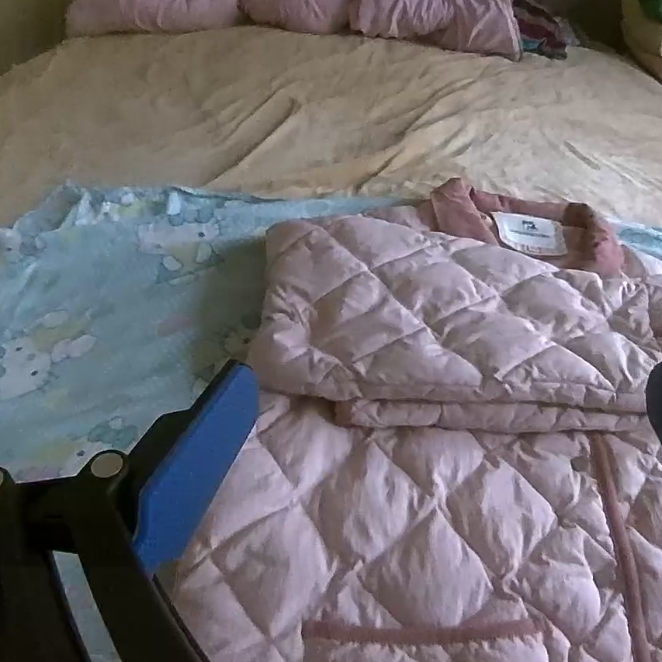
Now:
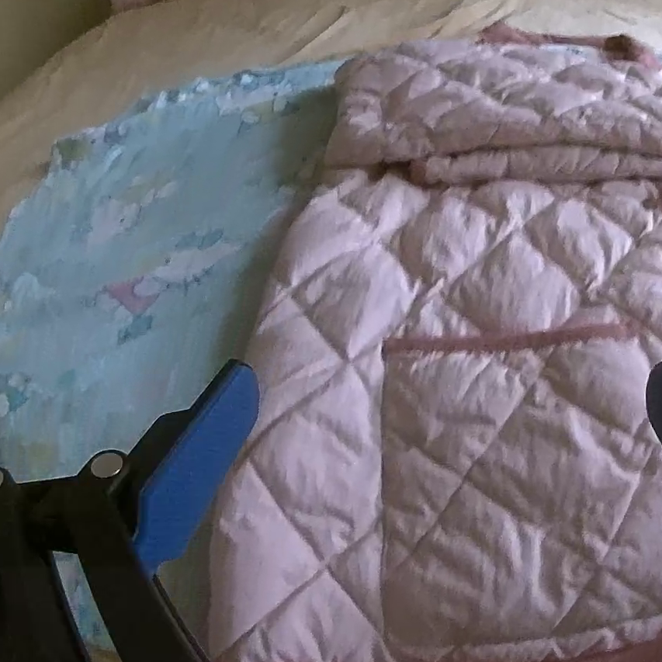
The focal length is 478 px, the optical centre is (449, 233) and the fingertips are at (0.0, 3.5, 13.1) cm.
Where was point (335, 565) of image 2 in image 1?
out of view
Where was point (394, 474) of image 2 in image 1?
out of view
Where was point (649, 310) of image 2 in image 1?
[558, 604]
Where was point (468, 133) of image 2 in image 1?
[401, 388]
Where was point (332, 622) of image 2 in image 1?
out of view
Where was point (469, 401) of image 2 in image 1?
out of view
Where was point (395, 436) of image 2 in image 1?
out of view
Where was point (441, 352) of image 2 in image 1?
[357, 643]
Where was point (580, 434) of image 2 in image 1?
out of view
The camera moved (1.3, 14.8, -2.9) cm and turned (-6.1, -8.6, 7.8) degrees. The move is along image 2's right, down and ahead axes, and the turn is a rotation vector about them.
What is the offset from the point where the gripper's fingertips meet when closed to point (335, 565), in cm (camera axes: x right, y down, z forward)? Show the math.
In image 1: out of view, so can't triangulate
Estimated depth ≈ 16.4 cm
Right of the camera ≈ -4.9 cm
Down from the camera ≈ 14.2 cm
From the fingertips = (right, down, depth) - fingertips = (-4.9, 14.2, 16.4) - (0.0, 3.5, 13.1) = (-4.9, 10.7, 3.3) cm
Between the fingers? no
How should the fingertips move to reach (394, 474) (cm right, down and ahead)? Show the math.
In image 1: out of view, so can't triangulate
Estimated depth ≈ 19.8 cm
Right of the camera ≈ -2.5 cm
Down from the camera ≈ 11.0 cm
From the fingertips = (right, down, depth) - fingertips = (-2.5, 11.0, 19.8) - (0.0, 3.5, 13.1) = (-2.5, 7.5, 6.7) cm
Between the fingers? no
